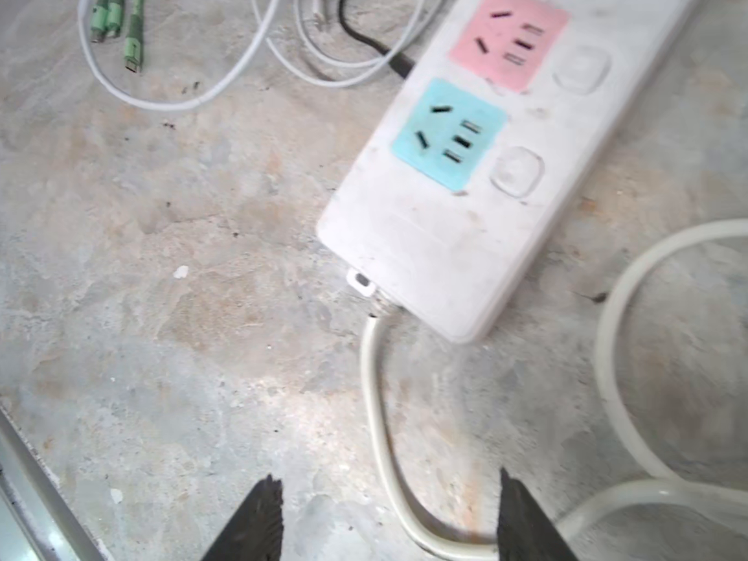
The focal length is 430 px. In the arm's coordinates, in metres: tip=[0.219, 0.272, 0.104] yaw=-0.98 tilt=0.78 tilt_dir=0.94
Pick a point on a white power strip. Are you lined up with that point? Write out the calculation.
White power strip: pixel (472, 166)
Spot straight below the gripper: (454, 445)
Gap right in the picture ≈ 0.017 m
Gap up in the picture ≈ 0.097 m
Picture right, in the arm's axes = (cos(yaw), sin(yaw)) = (cos(-0.98), sin(-0.98)) = (0.557, -0.830)
Picture up, in the arm's axes = (-sin(yaw), cos(yaw)) = (0.830, 0.557)
Move = gap right × picture right + gap up × picture up = 0.017 × (0.557, -0.830) + 0.097 × (0.830, 0.557) = (0.090, 0.040) m
New position = tip + move = (0.219, 0.272) + (0.090, 0.040) = (0.309, 0.312) m
Length of the move = √(0.090² + 0.040²) = 0.098 m
Lined up (within 0.02 m)? 0.098 ≥ 0.02, so no
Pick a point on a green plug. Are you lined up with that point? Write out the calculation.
Green plug: pixel (135, 30)
Spot straight below the gripper: (454, 445)
Gap right in the picture ≈ -0.193 m
Gap up in the picture ≈ 0.228 m
Picture right, in the arm's axes = (cos(yaw), sin(yaw)) = (cos(-0.98), sin(-0.98)) = (0.557, -0.830)
Picture up, in the arm's axes = (-sin(yaw), cos(yaw)) = (0.830, 0.557)
Move = gap right × picture right + gap up × picture up = -0.193 × (0.557, -0.830) + 0.228 × (0.830, 0.557) = (0.082, 0.287) m
New position = tip + move = (0.219, 0.272) + (0.082, 0.287) = (0.301, 0.559) m
Length of the move = √(0.082² + 0.287²) = 0.298 m
Lined up (within 0.02 m)? 0.298 ≥ 0.02, so no
